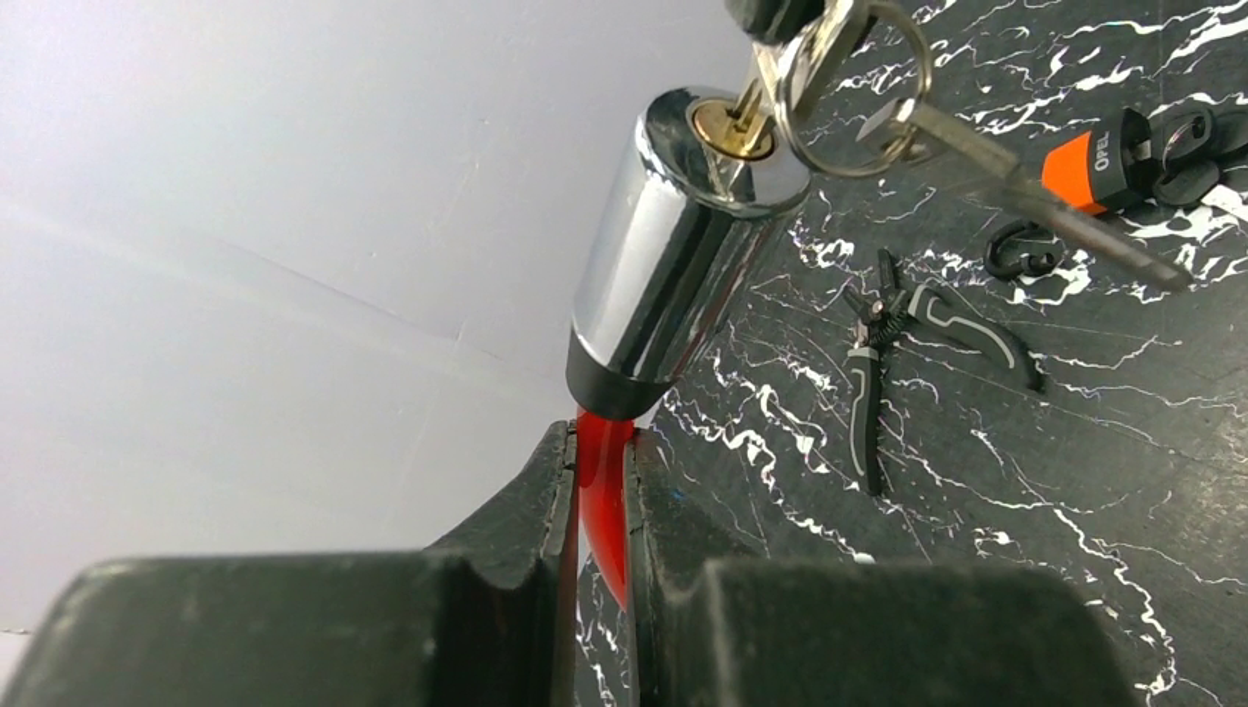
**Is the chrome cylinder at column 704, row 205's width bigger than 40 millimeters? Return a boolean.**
false

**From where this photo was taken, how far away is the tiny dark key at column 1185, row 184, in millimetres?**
around 282 millimeters

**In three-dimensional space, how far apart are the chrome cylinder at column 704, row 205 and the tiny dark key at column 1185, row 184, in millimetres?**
around 314 millimeters

